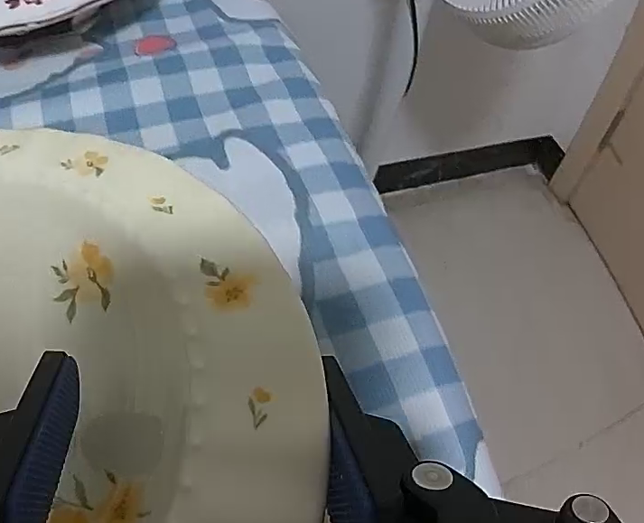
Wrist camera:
Quick one: depth of the spot at [355, 449] in mm?
92 mm

What is the range offset of the spot at [407, 219] behind the spot at [273, 220] in mm?
959 mm

Please report the distance between the lens and the spot at [422, 222]. (in mm)
1175 mm

For my depth test, please say which of the spot at [475, 145] and the spot at [317, 15] is the farther object.
the spot at [475, 145]

Please verify whether the lens is less than 100 mm from the spot at [465, 438]. Answer yes or no.
no

How far is the spot at [317, 15] located from the spot at [407, 219] in mm?
537 mm

